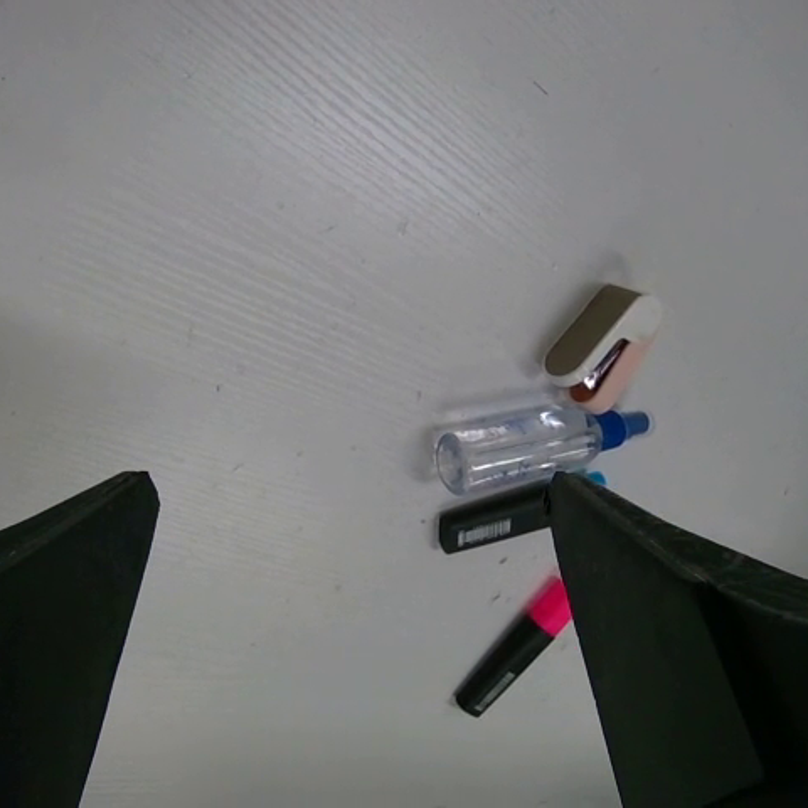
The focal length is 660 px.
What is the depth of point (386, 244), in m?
0.28
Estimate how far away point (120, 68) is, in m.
0.22
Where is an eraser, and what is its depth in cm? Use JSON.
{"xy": [605, 344], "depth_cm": 32.6}
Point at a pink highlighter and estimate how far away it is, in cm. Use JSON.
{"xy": [515, 648], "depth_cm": 41.1}
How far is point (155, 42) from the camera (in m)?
0.22
